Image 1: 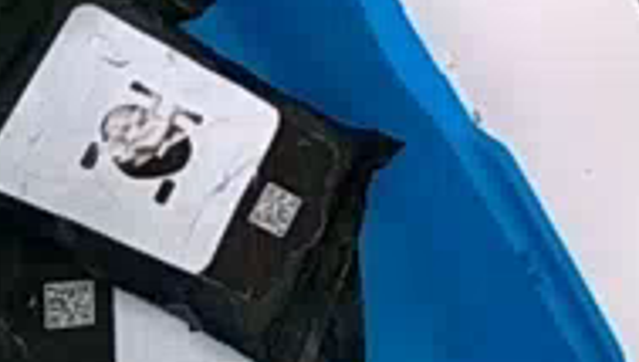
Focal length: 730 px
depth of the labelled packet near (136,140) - 21.8 cm
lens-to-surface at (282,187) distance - 24.0 cm
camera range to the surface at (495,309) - 28.7 cm
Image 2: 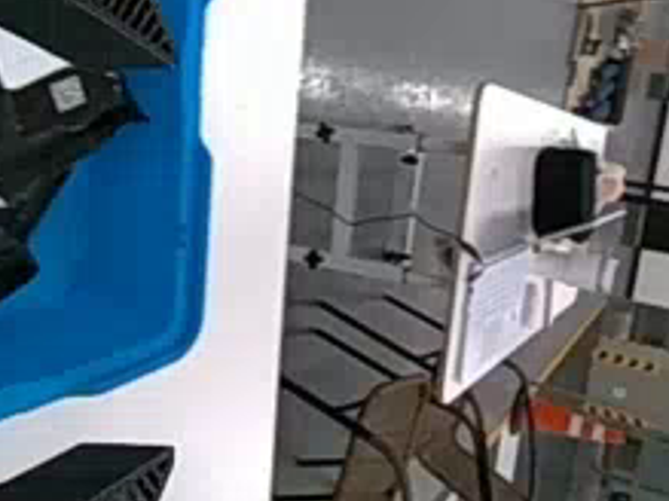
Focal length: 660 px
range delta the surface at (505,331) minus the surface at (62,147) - 112.5 cm
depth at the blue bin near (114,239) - 39.9 cm
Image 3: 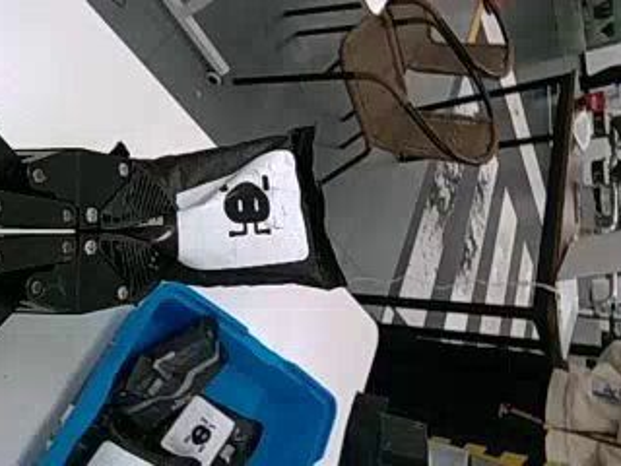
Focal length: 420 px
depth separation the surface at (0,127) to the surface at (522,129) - 478.5 cm
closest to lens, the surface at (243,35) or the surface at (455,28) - the surface at (243,35)
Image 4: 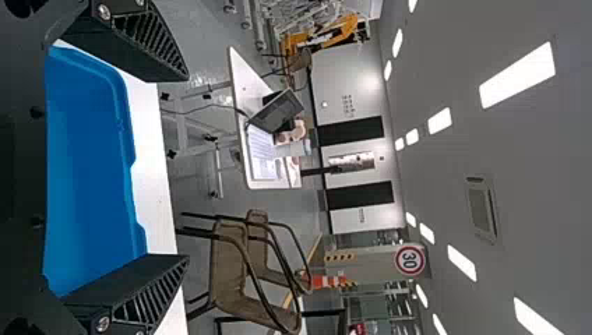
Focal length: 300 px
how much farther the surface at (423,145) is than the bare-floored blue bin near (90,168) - 612.0 cm
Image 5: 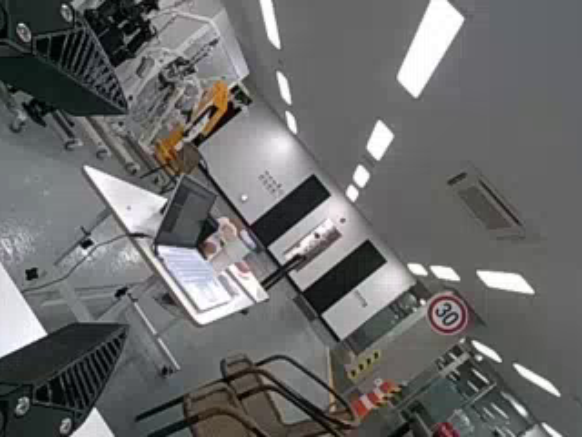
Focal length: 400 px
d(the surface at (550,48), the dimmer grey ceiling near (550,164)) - 97.3 cm
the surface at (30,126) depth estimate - 292.9 cm
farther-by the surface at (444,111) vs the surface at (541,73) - 120.0 cm
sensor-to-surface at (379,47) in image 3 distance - 154.1 cm
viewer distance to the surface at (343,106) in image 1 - 27.3 cm
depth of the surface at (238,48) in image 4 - 361.6 cm
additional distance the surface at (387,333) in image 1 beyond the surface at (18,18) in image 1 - 9.2 cm
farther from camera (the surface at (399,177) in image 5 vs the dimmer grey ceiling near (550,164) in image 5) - the surface at (399,177) in image 5
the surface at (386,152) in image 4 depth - 888.1 cm
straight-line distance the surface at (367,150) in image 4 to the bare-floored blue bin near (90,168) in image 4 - 880.1 cm
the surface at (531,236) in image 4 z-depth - 299.8 cm
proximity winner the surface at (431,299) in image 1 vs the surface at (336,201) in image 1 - the surface at (336,201) in image 1
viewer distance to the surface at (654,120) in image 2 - 825.0 cm
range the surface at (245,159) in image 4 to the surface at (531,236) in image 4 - 317.9 cm
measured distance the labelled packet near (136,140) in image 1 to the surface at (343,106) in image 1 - 8.2 cm
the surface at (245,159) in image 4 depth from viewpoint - 119.9 cm
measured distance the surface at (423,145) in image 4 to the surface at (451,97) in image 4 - 202.6 cm
